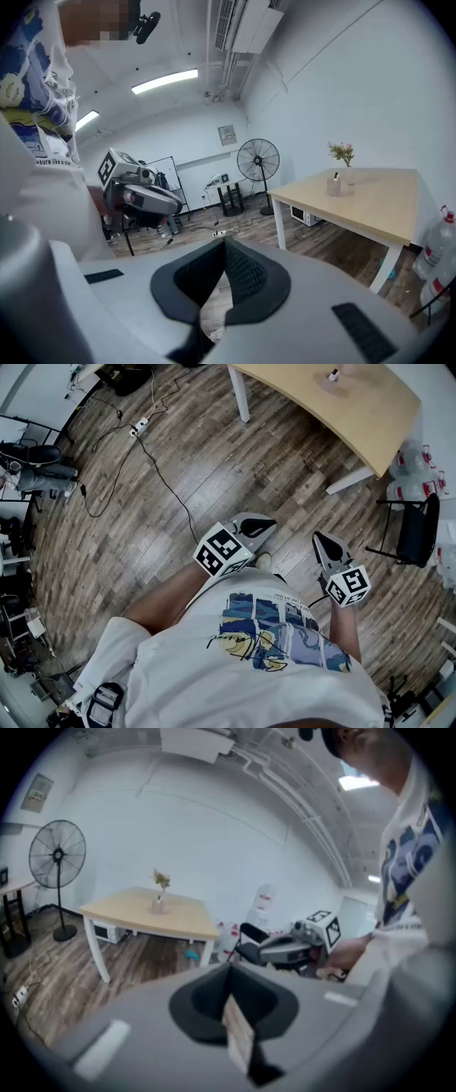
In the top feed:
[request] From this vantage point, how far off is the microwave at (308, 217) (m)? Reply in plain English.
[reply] Roughly 1.35 m from the viewpoint.
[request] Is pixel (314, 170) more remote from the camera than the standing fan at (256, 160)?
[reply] No
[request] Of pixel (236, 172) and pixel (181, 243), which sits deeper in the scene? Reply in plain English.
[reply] Pixel (236, 172) is more distant.
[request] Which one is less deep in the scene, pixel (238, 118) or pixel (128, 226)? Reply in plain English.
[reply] Pixel (128, 226) sits closer.
